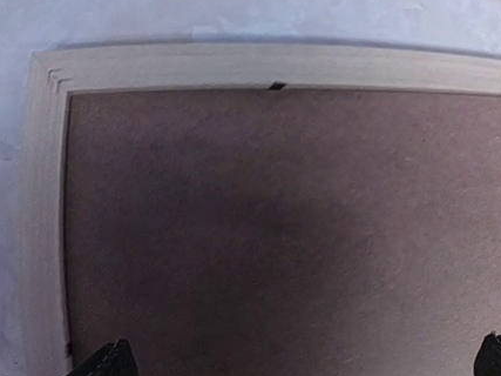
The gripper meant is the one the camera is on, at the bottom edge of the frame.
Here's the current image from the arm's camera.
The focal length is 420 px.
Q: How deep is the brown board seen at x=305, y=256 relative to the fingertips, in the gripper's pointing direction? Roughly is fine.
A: 0.07 m in the pointing direction.
